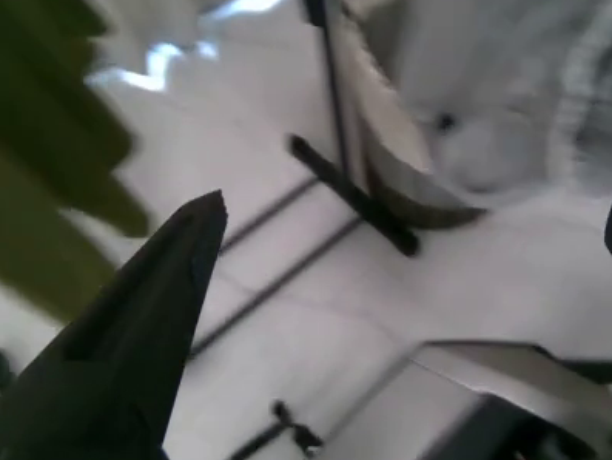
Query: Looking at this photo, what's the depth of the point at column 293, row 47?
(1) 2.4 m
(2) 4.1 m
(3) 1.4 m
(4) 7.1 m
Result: 3
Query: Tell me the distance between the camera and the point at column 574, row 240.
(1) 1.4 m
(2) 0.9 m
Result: 2
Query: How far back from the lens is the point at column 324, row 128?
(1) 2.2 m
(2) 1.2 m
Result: 2
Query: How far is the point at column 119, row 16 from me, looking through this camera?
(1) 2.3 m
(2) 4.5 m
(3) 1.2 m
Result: 3
